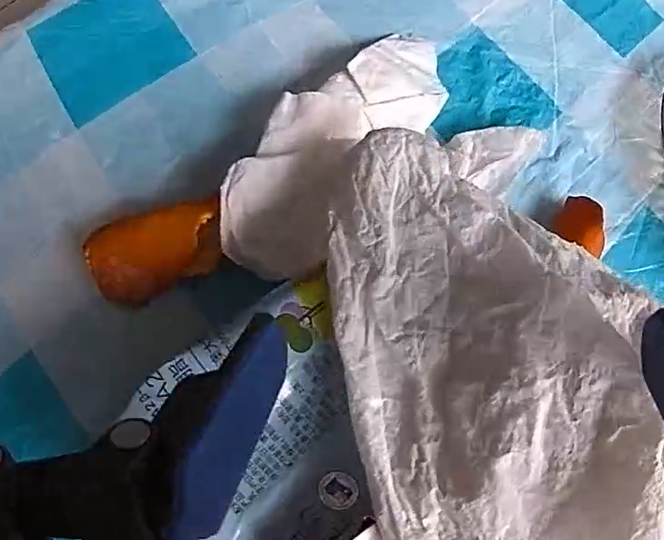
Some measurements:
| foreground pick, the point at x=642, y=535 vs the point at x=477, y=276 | The point at x=642, y=535 |
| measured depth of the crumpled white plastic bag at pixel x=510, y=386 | 11.7 cm |
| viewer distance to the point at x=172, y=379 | 13.4 cm |
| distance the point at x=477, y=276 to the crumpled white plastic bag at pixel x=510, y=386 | 3.0 cm |
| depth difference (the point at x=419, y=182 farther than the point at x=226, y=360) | 4.7 cm |
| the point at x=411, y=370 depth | 12.9 cm |
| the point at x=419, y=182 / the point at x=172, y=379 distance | 8.4 cm |
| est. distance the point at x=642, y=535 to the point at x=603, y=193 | 16.1 cm |
